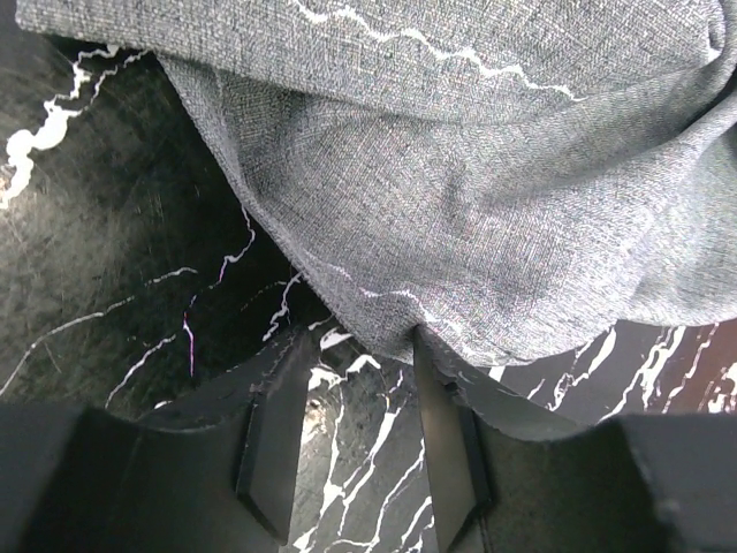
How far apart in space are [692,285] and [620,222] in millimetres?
112

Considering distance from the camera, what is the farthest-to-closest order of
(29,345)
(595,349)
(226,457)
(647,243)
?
(595,349) > (647,243) > (29,345) > (226,457)

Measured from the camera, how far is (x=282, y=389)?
0.330ft

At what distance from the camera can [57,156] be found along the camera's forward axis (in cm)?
11.2

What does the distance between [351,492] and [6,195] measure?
148mm

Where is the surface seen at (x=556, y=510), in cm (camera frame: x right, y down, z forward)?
(2.2, 2.7, 5.1)

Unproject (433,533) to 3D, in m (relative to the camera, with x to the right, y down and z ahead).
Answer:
(0.029, 0.115, 0.202)

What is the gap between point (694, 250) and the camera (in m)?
0.244

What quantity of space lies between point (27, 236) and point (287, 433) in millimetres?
82

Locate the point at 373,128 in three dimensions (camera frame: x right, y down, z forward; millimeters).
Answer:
(1, -49, 143)

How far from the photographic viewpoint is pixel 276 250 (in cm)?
14.4

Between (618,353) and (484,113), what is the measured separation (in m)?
0.168

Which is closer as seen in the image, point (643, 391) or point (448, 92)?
point (448, 92)

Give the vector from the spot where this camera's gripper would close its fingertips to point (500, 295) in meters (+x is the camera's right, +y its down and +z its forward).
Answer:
(0.048, -0.014, 0.008)

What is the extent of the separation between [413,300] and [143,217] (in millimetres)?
83

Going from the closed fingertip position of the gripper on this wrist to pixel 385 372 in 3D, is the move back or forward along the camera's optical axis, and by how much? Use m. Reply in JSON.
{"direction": "forward", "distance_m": 0.024}

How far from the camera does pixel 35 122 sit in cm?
10.9

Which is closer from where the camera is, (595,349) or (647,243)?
(647,243)

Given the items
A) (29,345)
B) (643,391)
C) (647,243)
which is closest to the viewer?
(29,345)

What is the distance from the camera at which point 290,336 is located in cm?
13.3

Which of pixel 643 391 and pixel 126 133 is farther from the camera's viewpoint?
pixel 643 391

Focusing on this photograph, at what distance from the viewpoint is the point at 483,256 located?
15.9 centimetres

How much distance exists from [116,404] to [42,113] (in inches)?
3.13

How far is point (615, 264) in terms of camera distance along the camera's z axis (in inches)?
6.69

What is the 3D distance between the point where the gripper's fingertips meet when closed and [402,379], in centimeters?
3.8

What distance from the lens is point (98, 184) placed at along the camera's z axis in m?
0.117

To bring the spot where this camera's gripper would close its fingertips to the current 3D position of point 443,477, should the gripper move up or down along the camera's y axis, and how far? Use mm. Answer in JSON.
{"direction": "down", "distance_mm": 25}
